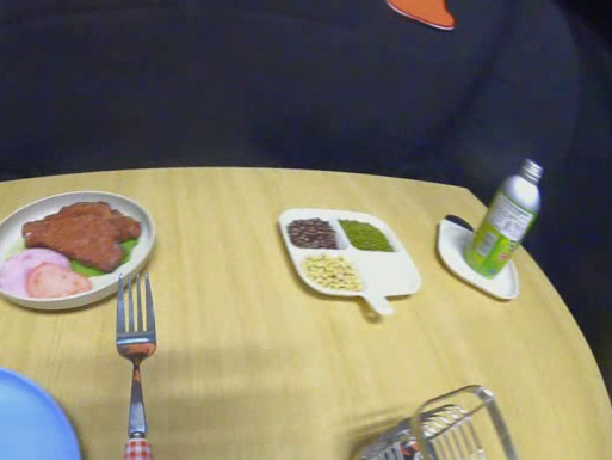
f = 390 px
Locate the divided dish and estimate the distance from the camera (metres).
(347, 252), 0.48 m
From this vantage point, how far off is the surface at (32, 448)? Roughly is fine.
0.19 m.
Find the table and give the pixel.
(249, 373)
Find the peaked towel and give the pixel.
Peaked towel not found.
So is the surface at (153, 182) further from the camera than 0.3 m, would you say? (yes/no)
Yes.
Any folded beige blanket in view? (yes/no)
No.
